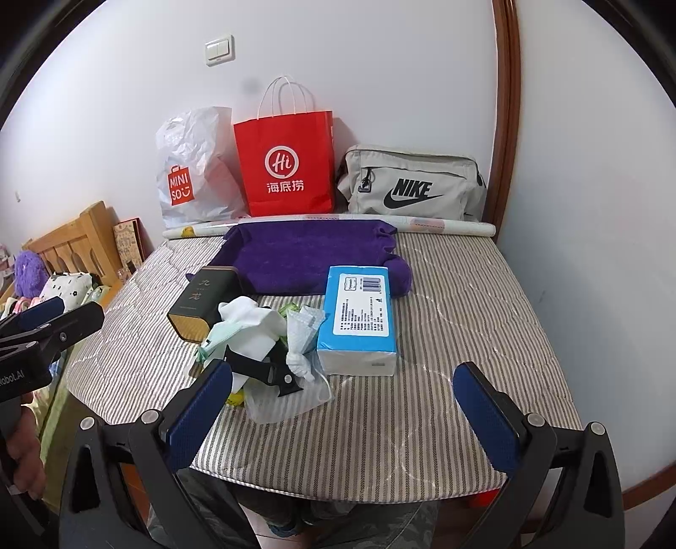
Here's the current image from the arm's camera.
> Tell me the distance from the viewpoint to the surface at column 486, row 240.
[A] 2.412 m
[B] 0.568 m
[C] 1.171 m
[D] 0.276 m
[B] 0.568 m
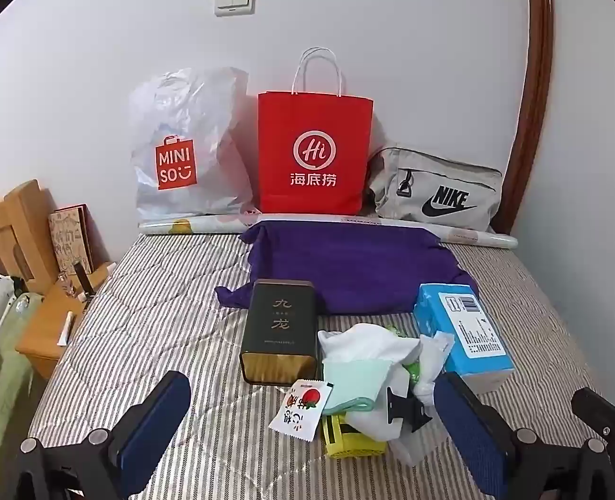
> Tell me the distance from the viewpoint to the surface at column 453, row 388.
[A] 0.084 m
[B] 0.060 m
[A] 0.084 m
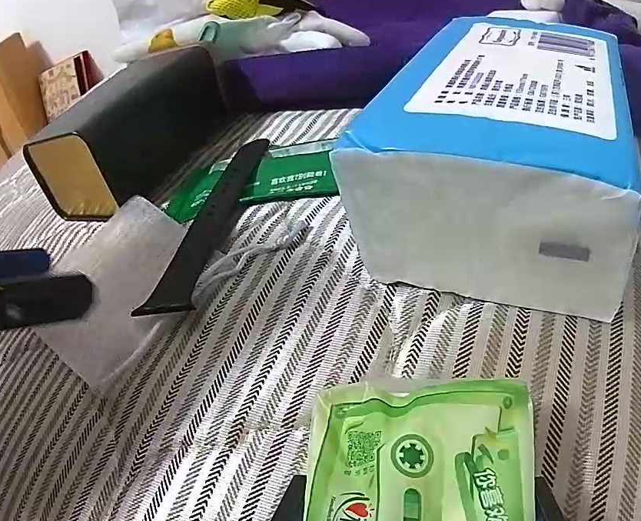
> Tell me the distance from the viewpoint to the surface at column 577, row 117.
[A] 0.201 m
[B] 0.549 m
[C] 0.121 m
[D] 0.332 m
[C] 0.121 m
